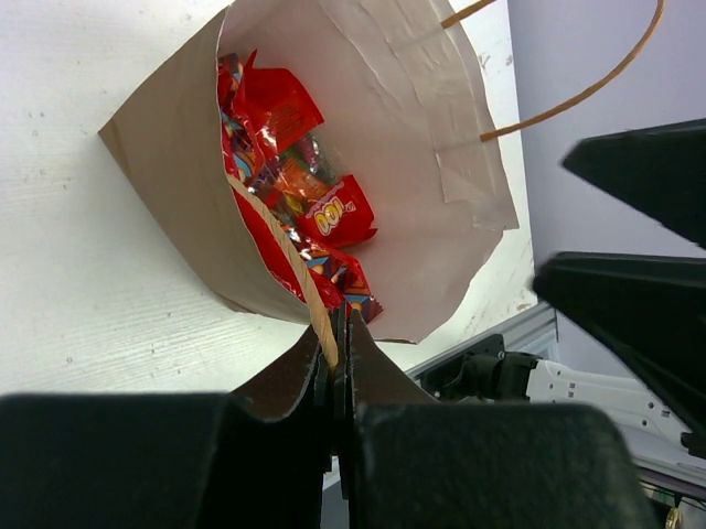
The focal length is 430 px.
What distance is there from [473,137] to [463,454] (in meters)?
0.29

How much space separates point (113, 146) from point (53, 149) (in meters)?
0.04

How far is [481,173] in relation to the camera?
306mm

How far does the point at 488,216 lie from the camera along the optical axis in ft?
1.04

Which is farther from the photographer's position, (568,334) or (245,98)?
(568,334)

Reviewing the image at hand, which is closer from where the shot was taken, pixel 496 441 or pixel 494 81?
pixel 496 441

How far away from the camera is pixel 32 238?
0.33m

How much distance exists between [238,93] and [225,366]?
264 mm

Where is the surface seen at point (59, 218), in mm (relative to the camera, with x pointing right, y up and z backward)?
(-244, 40, -344)

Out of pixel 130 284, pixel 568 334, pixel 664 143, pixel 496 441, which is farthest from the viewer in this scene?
pixel 568 334

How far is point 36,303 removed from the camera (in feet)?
1.10

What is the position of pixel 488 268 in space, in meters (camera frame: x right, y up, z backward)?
(0.217, -0.001, -0.730)

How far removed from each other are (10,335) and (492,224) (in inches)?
14.80

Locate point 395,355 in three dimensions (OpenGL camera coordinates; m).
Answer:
(0.048, -0.120, -0.593)

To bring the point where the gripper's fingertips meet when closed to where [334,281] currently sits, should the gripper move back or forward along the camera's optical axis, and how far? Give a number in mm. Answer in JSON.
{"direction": "forward", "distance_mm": 139}

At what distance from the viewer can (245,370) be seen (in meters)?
0.45

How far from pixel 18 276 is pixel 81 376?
0.09 metres

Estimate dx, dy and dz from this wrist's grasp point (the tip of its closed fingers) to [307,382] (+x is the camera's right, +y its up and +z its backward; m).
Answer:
(-0.003, 0.001, 0.062)

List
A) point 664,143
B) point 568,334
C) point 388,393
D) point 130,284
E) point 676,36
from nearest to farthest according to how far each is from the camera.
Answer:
point 388,393, point 664,143, point 130,284, point 676,36, point 568,334

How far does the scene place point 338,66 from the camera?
12.48 inches

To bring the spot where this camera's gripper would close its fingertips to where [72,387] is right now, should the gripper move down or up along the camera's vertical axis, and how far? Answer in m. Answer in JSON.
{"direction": "down", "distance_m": 0.074}

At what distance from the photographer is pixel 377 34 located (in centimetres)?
28.4

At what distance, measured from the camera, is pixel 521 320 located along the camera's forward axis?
79.6 centimetres

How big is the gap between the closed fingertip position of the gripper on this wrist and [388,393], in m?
0.06

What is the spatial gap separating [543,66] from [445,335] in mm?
516

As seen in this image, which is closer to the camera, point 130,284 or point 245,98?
point 245,98

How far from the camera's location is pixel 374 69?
12.03 inches
